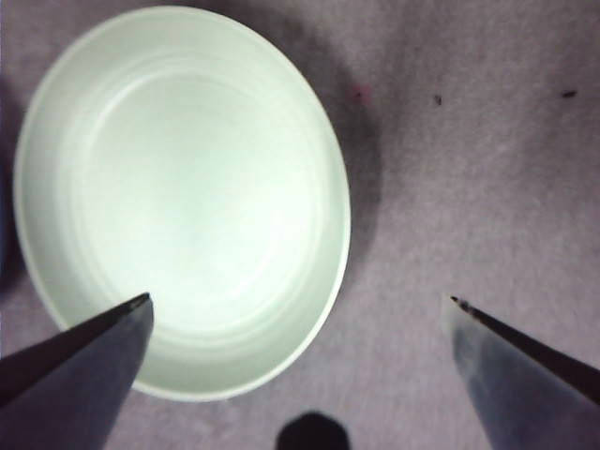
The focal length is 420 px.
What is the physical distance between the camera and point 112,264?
0.265 m

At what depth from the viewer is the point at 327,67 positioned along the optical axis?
0.687 feet

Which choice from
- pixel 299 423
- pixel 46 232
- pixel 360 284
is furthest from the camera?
pixel 46 232

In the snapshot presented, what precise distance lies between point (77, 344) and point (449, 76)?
0.178m

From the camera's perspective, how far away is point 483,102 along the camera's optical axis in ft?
0.623

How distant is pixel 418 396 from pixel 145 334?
0.498 ft

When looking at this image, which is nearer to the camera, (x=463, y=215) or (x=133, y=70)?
(x=463, y=215)

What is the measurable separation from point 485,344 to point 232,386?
156 millimetres

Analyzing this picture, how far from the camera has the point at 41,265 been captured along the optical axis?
281 mm

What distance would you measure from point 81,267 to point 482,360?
250 millimetres

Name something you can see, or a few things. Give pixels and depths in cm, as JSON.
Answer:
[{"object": "green plate", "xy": [182, 197], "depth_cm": 24.3}]

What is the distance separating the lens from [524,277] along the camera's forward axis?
0.636 feet

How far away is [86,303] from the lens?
275 mm

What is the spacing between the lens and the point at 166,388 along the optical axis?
0.239 meters

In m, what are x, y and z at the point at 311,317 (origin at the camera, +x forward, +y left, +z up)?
(0.223, -0.002, -0.050)

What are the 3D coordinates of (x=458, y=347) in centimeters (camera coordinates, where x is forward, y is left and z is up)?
(12.5, -4.5, -3.7)

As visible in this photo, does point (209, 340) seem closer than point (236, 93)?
No

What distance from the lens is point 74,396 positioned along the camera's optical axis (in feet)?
0.296
